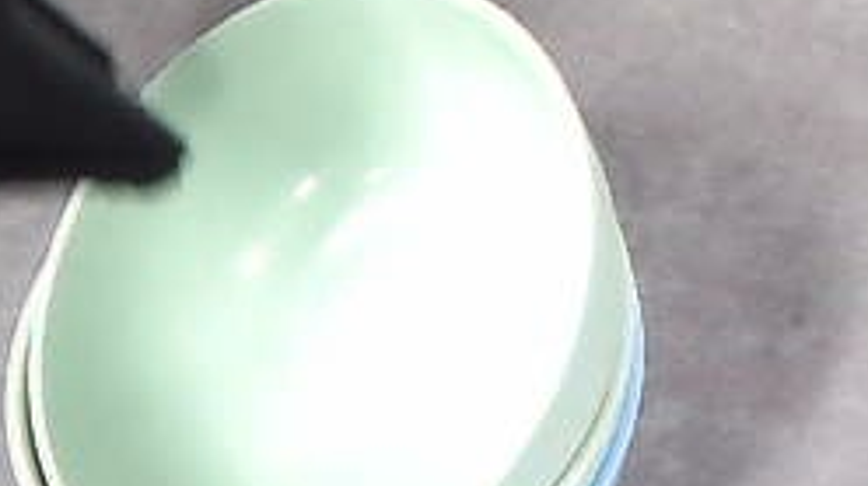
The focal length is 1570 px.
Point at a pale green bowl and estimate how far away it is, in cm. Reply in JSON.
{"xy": [330, 358], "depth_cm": 38.4}
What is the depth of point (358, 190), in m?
0.381
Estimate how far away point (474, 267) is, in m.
0.376
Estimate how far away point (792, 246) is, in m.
0.392
